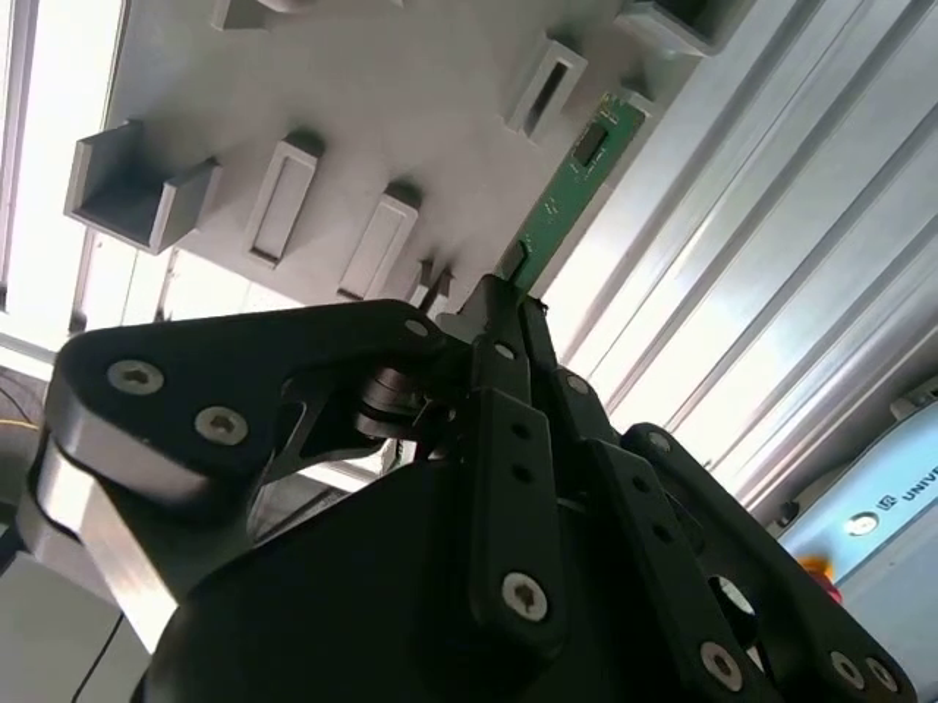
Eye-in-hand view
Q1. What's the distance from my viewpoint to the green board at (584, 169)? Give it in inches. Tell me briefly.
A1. The green board at (584, 169) lies at roughly 6.1 inches from the camera.

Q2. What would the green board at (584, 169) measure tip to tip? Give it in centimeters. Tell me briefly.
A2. The physical length of the green board at (584, 169) comes to roughly 5.6 centimeters.

